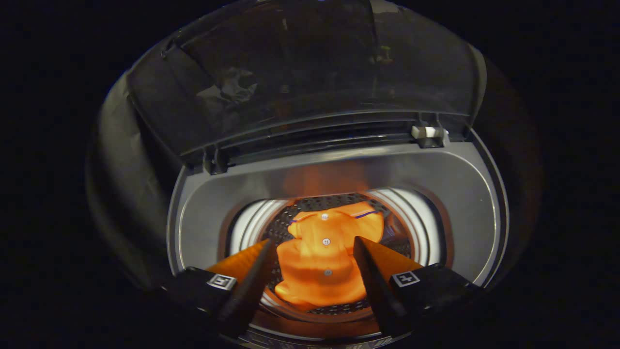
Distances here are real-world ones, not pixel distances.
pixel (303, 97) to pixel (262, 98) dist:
48 millimeters
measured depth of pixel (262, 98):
151 millimeters
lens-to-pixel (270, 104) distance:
160 millimeters
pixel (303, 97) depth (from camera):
155 millimeters
